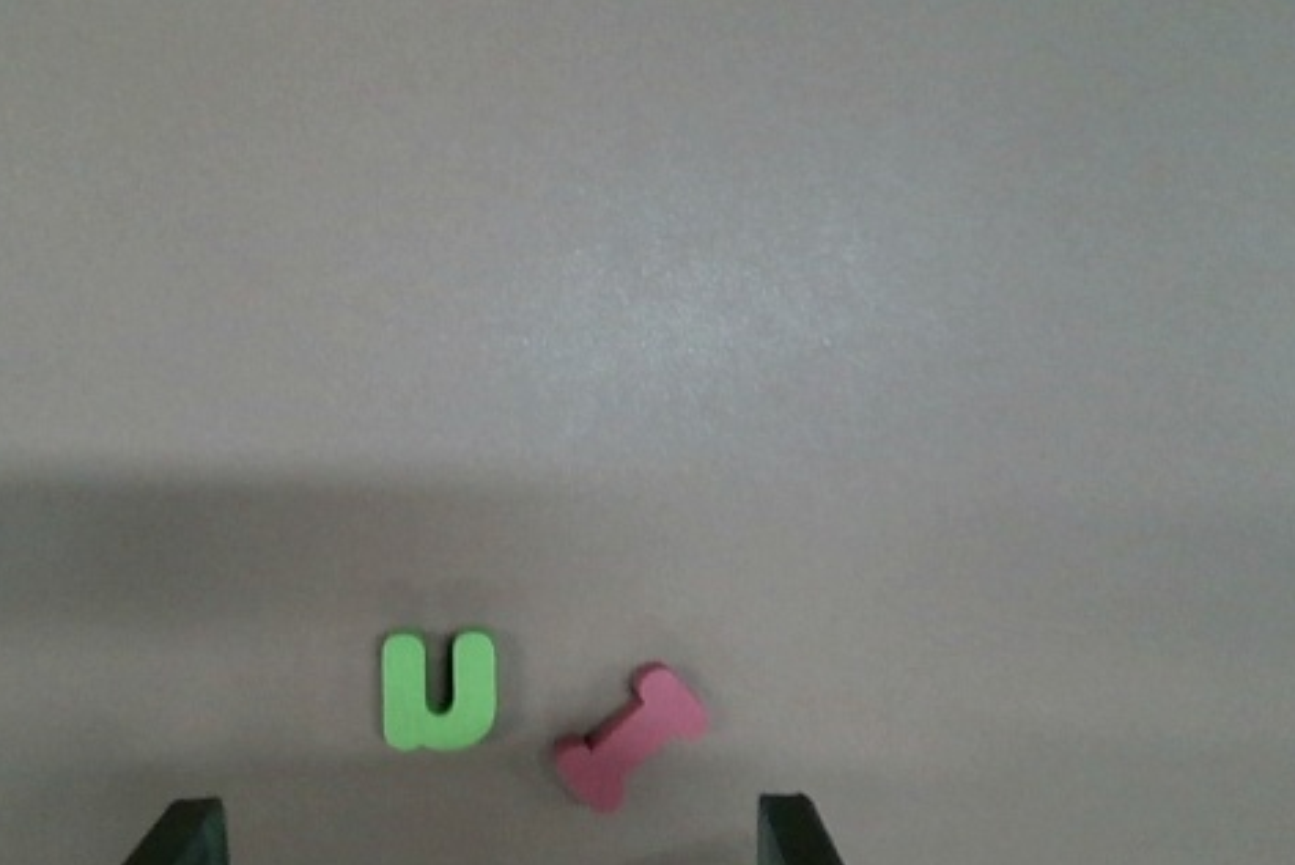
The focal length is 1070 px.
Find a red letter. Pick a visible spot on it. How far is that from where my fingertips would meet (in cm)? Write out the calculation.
Where the fingertips would meet: pixel (493, 828), depth: about 16.4 cm
Red letter: pixel (632, 737), depth: about 22.0 cm
Ahead = object depth - fingertip depth = 22.0 - 16.4 = 5.6 cm
Right of the fingertips: about 2.5 cm
Down from the fingertips: about 0.2 cm
Total distance = sqrt(ahead^2 + right^2 + down^2) = sqrt(5.6^2 + 2.5^2 + 0.2^2) = 6.1 cm
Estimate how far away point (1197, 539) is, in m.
0.23
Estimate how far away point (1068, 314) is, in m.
0.23
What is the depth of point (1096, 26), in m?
0.23
